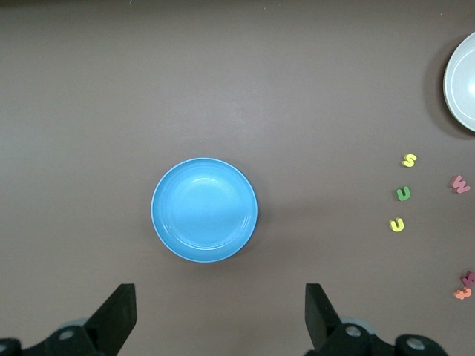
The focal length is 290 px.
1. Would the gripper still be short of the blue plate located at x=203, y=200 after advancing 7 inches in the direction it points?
Yes.
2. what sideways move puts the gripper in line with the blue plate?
2.3 inches left.
